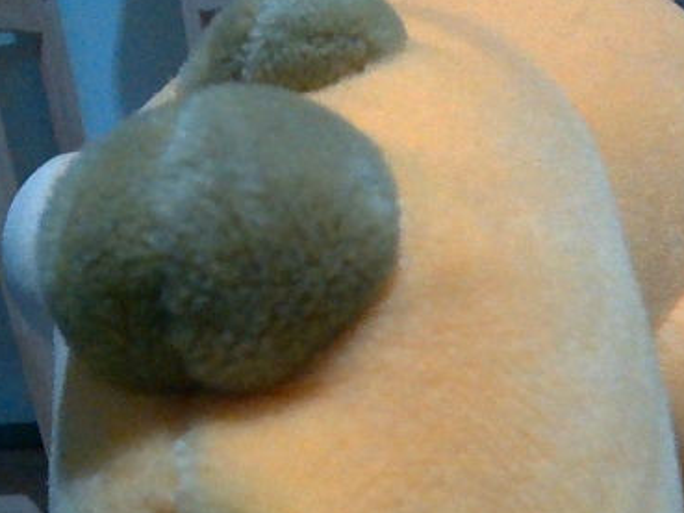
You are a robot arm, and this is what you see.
**Is the spot at pixel (297,62) more than 4 cm from where the picture was taken?**
yes

**Tell me how far into the scene the spot at pixel (462,373) sits, measured from the camera. Report lengths in cm.**
6.7 cm

**The spot at pixel (82,173) — depth, in cm?**
6.6 cm

**How far do you reckon the spot at pixel (405,249) is from the spot at pixel (351,375), in cm?**
1.3 cm

**Where along the depth axis is the spot at pixel (219,171), counting from the camera, in cm?**
6.1 cm

